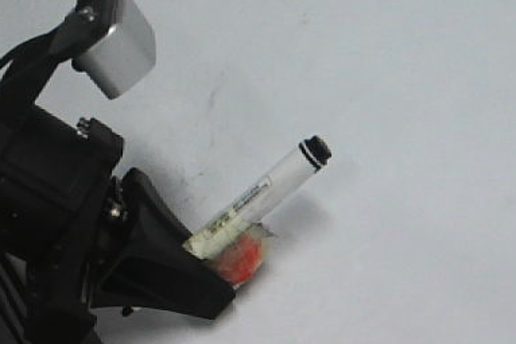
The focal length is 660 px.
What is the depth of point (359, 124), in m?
0.36
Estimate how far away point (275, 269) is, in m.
0.35
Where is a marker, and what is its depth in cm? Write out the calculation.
Location: (309, 158)
Edges: (194, 255), (324, 143)
Size in pixels = √((324 - 194)² + (255 - 143)²) = 172 px
Real size ≈ 8.2 cm
Distance from the camera = focal length · real size / size in pixels = 660 · 8.2 / 172 = 31.5 cm
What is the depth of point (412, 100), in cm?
34.8
